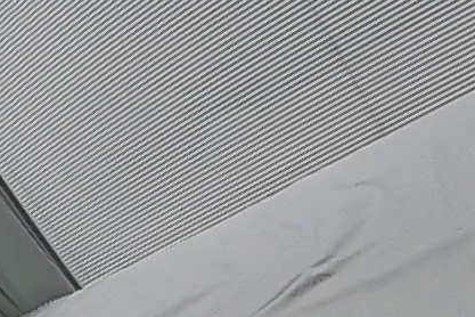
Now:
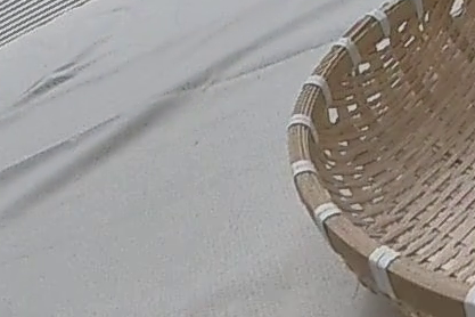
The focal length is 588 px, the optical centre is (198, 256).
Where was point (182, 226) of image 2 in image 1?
out of view
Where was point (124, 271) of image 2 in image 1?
out of view
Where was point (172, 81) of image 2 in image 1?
out of view
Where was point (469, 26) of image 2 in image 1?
out of view
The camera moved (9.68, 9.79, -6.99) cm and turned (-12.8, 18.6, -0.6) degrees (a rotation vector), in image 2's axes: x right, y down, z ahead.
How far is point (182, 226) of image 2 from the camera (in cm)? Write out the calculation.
Same point in image 1: out of view, so can't triangulate
Depth by eye ≈ 36.4 cm
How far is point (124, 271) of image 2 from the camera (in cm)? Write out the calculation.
Same point in image 1: out of view, so can't triangulate
Depth by eye ≈ 35.5 cm
